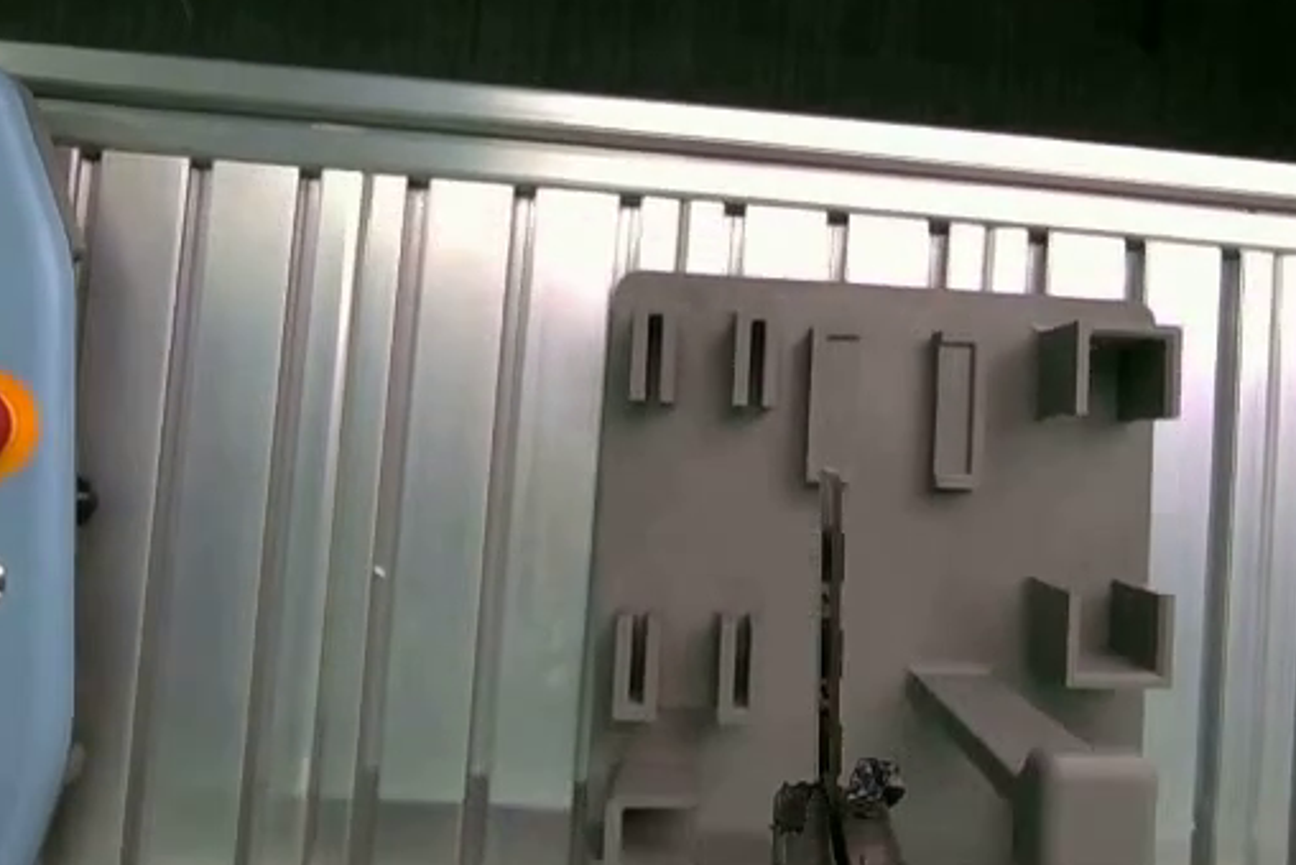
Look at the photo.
What's the actual width across the grey holder block near <1105, 644>? Give it in inches. Answer in a sentence.
Answer: Edge to edge, the grey holder block near <1105, 644> spans 1.9 inches.
How far is the grey holder block near <1105, 644> from where the picture was taken? Give it in inches. Answer in a sentence.
Answer: Along the camera's viewing axis, the grey holder block near <1105, 644> is 14.8 inches out.
